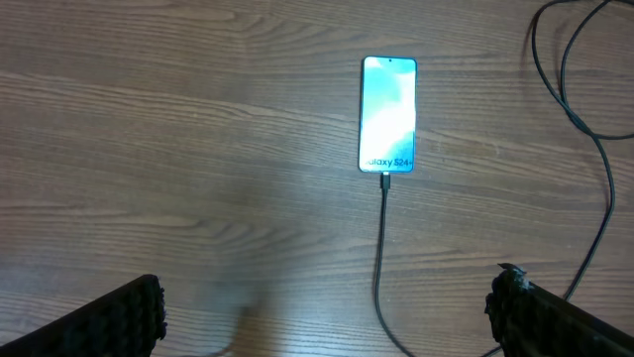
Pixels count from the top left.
Query: Give me the in-plane correction for aiming the gripper at the phone at x=388, y=78. [centimetres] Answer in a sentence.
Result: Shift it 9.7 centimetres right and 0.2 centimetres up.
Query: From the camera, how far is the phone at x=388, y=78, in centimetres? Tell me briefly.
Result: 43.9 centimetres from the camera.
